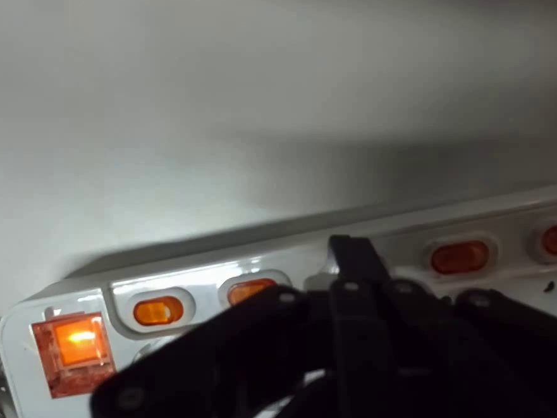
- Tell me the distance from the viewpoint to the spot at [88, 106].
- 0.217 m
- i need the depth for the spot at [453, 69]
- 0.203 m
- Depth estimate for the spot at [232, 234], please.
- 0.220 m
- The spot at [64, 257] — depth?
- 0.227 m
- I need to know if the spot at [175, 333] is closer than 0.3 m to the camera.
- yep
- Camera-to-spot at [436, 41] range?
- 0.202 m
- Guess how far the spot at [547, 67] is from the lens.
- 0.201 m
